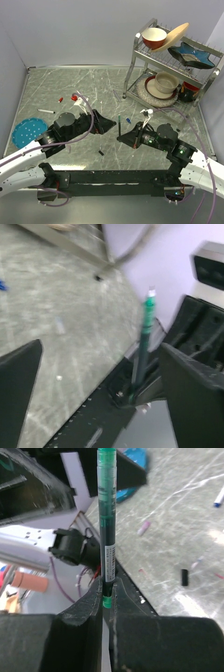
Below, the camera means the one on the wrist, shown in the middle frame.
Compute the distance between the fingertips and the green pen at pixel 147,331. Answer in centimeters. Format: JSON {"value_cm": 4.1}
